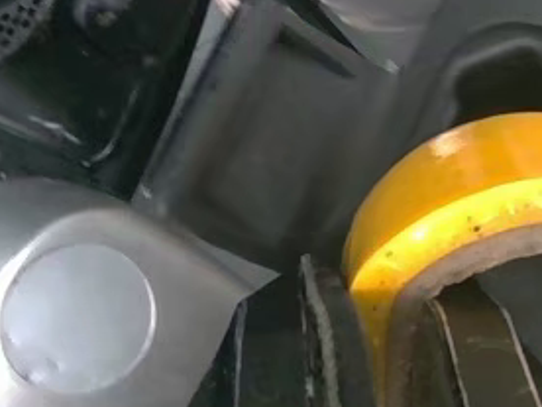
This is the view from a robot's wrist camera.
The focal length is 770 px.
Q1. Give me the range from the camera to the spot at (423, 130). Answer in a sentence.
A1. The distance between the lens and the spot at (423, 130) is 10.6 centimetres.

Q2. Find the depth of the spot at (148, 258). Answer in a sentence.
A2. In camera coordinates, the spot at (148, 258) has a depth of 27.5 centimetres.

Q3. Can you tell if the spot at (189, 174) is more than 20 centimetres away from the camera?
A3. No

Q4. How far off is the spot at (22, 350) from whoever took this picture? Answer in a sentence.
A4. Seen from the camera, the spot at (22, 350) lies at a depth of 25.1 centimetres.

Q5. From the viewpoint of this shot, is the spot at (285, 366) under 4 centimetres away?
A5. No

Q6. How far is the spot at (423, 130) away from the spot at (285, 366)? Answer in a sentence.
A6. The spot at (423, 130) and the spot at (285, 366) sit about 4.6 centimetres from each other.

